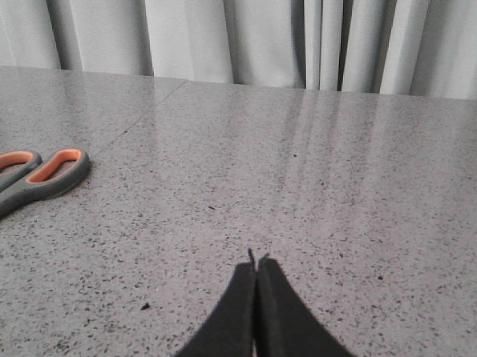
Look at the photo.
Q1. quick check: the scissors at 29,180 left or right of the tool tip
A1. Left, no doubt.

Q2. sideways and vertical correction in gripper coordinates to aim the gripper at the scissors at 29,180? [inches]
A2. Go 6.7 in to the left and 1.2 in down.

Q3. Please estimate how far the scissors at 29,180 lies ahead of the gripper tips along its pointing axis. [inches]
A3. About 7.1 in.

